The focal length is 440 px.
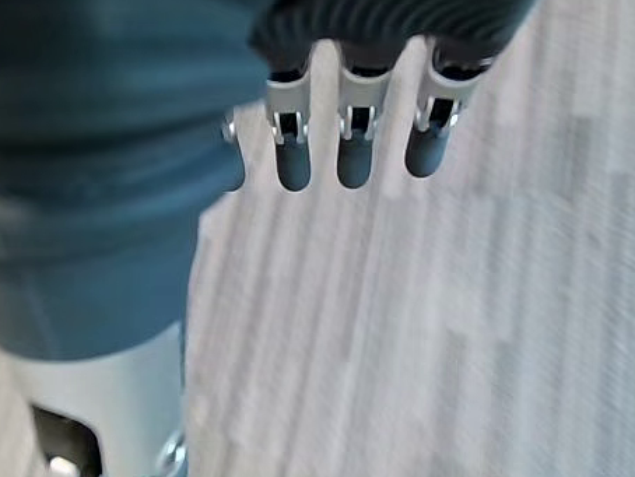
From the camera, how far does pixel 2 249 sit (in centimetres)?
4.3

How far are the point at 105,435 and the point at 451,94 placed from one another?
112 millimetres

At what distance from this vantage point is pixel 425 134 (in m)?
0.18

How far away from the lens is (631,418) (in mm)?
540

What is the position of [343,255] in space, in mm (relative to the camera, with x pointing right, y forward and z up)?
(44, 773, -30)

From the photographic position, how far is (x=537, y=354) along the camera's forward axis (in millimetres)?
604

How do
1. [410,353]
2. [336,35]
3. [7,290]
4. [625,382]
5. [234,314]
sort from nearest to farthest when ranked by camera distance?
1. [7,290]
2. [336,35]
3. [625,382]
4. [410,353]
5. [234,314]

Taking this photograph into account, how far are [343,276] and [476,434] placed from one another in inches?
11.90

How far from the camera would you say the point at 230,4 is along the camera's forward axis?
0.156 ft

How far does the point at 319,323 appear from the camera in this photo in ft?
2.45

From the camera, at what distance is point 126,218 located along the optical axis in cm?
4.6

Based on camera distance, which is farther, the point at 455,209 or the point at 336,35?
the point at 455,209

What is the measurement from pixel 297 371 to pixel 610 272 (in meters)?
0.46

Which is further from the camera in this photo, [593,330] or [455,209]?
[455,209]

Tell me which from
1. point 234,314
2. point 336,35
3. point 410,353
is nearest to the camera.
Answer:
point 336,35

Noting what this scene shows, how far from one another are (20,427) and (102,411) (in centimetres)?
133.2

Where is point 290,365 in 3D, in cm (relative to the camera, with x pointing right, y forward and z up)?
(-4.7, 74.4, -21.9)

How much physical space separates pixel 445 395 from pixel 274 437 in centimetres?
28.3

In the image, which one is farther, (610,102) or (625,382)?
(610,102)

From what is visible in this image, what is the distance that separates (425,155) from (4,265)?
0.560 feet

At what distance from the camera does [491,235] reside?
68.2cm

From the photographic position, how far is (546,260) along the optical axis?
2.104 feet

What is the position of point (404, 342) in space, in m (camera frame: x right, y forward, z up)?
(0.131, 0.677, -0.157)
